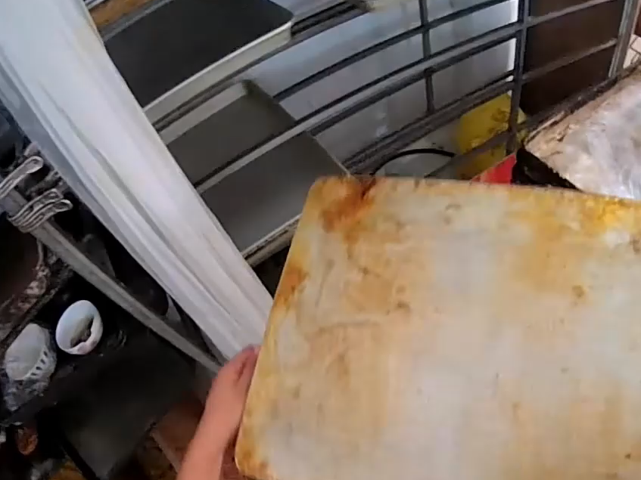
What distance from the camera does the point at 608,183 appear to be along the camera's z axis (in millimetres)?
735

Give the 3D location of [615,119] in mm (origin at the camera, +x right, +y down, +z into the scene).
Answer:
(627, -293, 857)

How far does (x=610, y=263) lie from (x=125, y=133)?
0.60 metres

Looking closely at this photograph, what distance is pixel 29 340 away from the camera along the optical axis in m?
0.84

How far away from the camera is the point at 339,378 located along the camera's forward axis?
1.541 ft

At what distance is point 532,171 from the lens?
2.471 feet

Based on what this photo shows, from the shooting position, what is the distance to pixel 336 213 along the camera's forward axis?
559 mm

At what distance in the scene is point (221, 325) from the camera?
90.1 centimetres

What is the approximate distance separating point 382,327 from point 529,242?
0.579ft

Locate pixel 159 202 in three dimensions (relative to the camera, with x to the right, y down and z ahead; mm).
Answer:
(-243, -62, 675)

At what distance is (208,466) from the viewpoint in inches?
18.30

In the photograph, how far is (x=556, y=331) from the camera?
15.55 inches

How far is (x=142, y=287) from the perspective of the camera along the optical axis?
37.43 inches

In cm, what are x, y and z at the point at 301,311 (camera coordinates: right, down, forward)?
(-2.1, 7.9, 52.1)

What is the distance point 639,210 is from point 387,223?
282 mm
